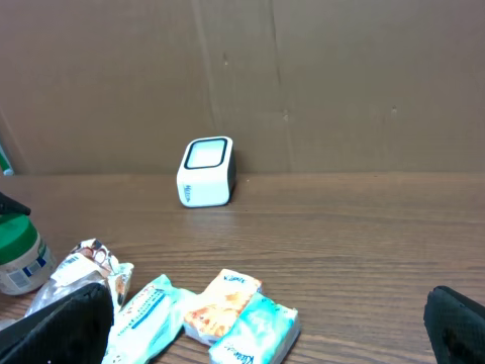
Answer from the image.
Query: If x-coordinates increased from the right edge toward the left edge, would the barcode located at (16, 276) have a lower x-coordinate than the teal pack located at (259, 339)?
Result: no
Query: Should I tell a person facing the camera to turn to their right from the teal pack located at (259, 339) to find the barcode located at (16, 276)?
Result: yes
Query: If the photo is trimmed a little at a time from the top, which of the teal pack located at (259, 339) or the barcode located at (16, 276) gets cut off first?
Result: the barcode
